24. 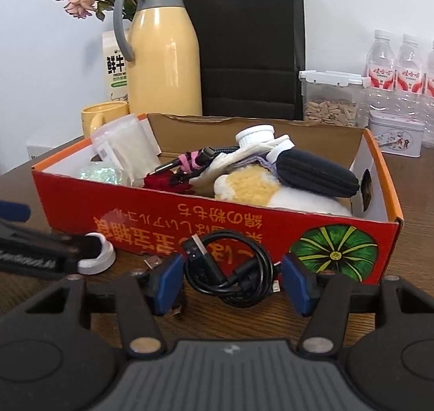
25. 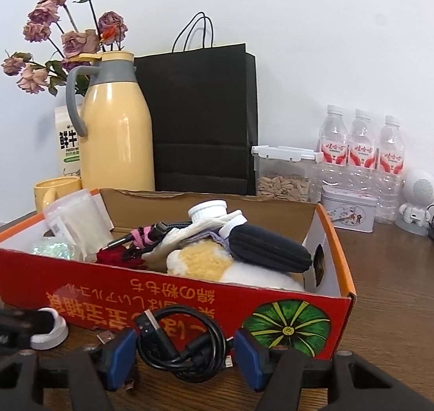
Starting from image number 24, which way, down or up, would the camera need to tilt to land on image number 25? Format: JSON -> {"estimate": "up"}
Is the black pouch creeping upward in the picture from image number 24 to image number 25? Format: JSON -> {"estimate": "no"}
